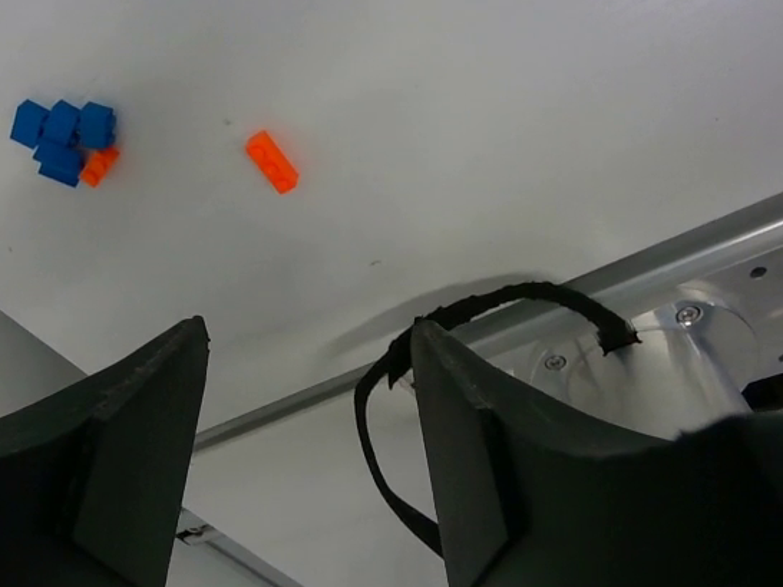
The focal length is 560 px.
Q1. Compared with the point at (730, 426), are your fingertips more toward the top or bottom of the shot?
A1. top

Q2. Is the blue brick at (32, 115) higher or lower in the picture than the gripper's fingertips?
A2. higher

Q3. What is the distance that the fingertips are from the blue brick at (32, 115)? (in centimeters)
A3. 14.7 cm

